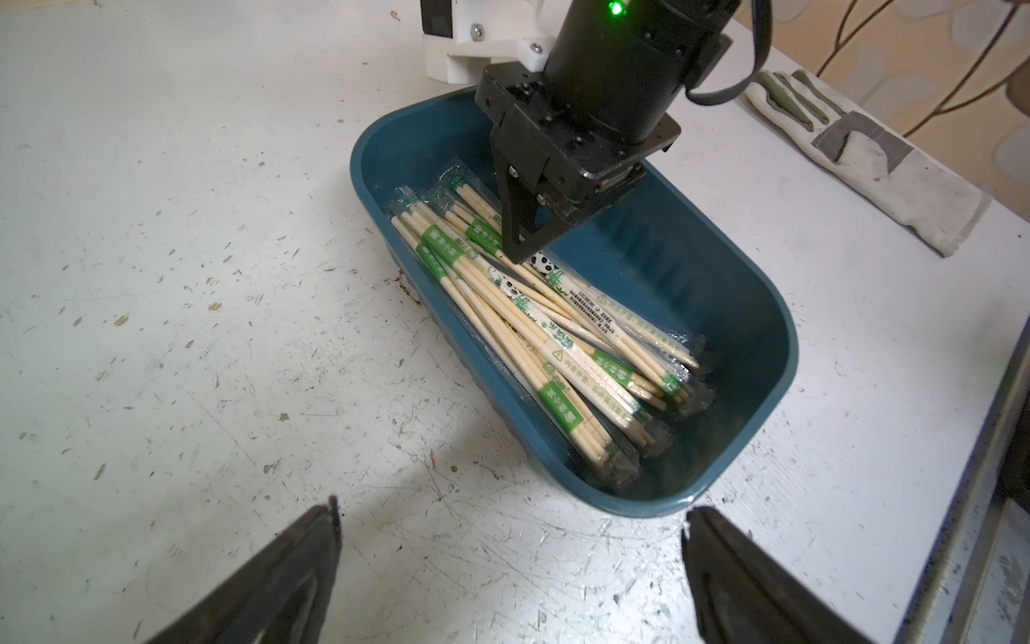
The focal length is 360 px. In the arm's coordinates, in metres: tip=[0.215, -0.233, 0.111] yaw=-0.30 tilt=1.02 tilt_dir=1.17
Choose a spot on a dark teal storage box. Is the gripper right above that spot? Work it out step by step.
Dark teal storage box: at (652, 251)
Going straight down, the gripper lands at: (481, 535)
Error right in the image ≈ 0.112 m
Error up in the image ≈ 0.165 m
Image right, in the arm's axes = (cos(yaw), sin(yaw)) = (cos(-0.30), sin(-0.30)) = (0.955, -0.296)
Image up, in the arm's axes = (-sin(yaw), cos(yaw)) = (0.296, 0.955)
Move = error right · image right + error up · image up = 0.112 · (0.955, -0.296) + 0.165 · (0.296, 0.955) = (0.156, 0.124) m
Target = tip + move = (0.215, -0.233) + (0.156, 0.124) = (0.371, -0.109) m
Distance to move = √(0.156² + 0.124²) = 0.199 m
Lined up (within 0.02 m)? 0.199 ≥ 0.02, so no
